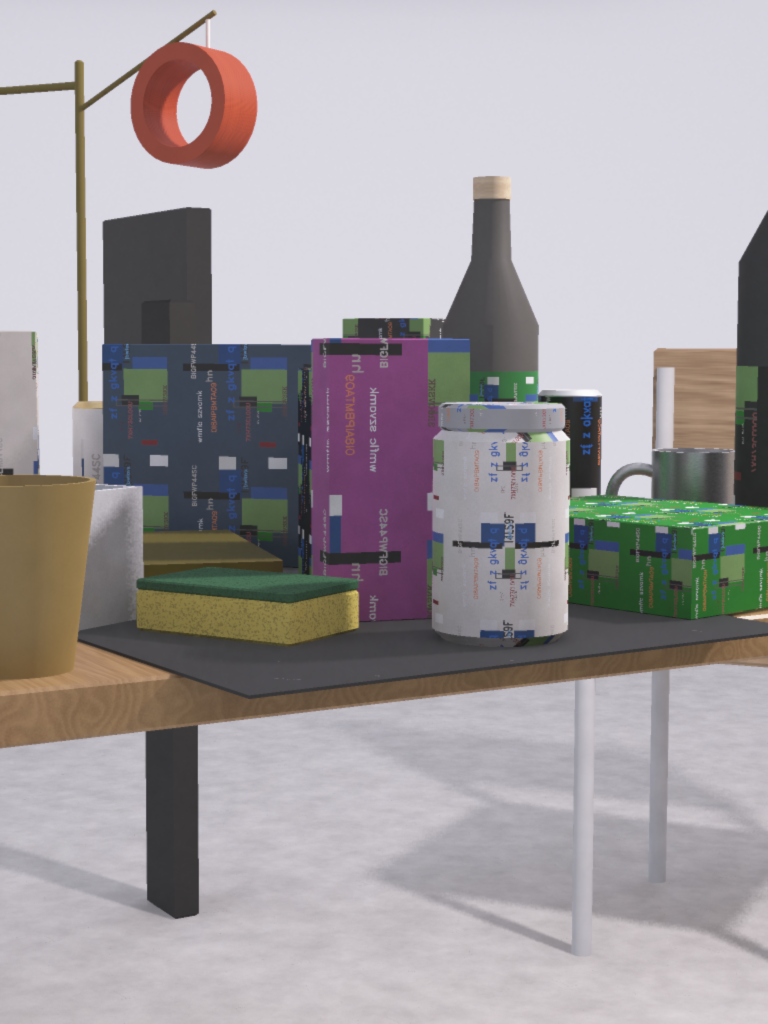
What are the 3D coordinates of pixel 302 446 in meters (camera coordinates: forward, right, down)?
(1.228, -0.057, -0.046)

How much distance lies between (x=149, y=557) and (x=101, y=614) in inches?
4.67

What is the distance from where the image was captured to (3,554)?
0.873 metres

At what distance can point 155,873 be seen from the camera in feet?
8.773

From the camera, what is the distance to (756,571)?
1.120 meters

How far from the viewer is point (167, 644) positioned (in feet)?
3.228

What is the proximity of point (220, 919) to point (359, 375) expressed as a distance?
1.733m

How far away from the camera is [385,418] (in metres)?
1.059

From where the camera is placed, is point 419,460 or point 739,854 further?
point 739,854

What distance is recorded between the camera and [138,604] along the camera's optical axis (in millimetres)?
1029

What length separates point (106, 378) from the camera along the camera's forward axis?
4.482ft

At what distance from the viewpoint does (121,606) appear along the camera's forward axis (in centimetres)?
106.3

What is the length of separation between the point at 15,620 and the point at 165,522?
48.3cm

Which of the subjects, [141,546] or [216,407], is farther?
[216,407]

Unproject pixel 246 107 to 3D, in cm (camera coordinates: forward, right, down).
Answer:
(154.6, -12.1, -35.5)

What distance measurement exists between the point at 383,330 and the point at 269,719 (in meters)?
2.665

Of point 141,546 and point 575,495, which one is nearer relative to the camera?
point 141,546
